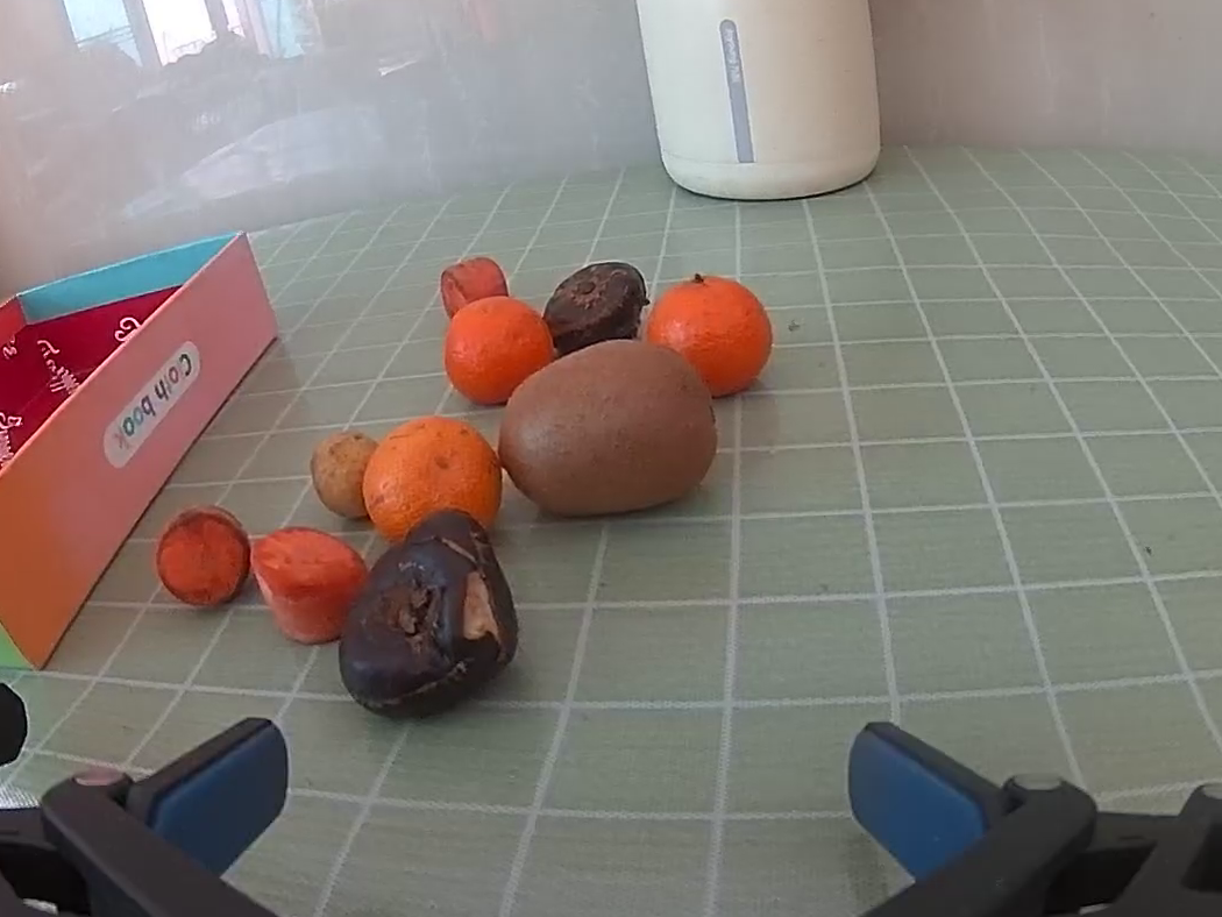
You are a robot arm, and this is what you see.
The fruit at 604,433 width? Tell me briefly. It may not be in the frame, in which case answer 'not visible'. Approximately 2.3 inches.
